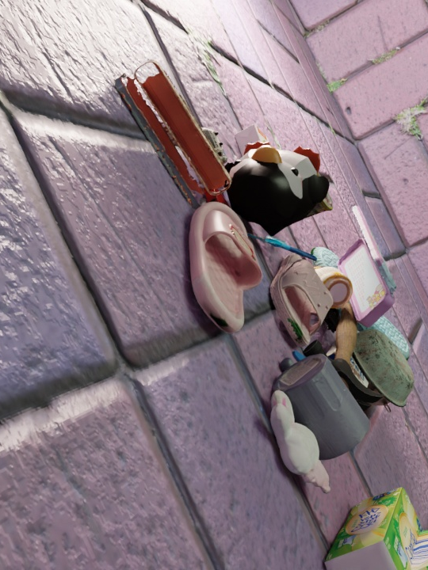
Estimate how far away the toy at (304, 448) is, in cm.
83.1
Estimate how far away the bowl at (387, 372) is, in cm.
124.7
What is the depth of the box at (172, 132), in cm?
89.7
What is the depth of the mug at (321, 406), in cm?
91.7
